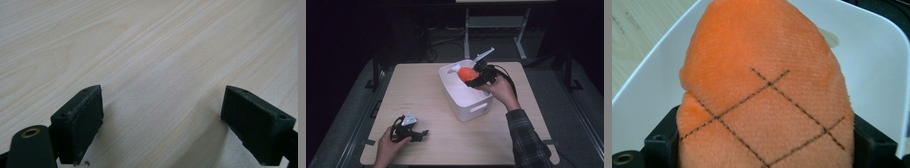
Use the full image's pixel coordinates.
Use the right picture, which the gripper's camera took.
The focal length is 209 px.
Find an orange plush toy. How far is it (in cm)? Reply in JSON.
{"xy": [765, 105], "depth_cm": 6.7}
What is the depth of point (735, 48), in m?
0.07
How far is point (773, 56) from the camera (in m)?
0.07
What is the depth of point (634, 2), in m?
0.39
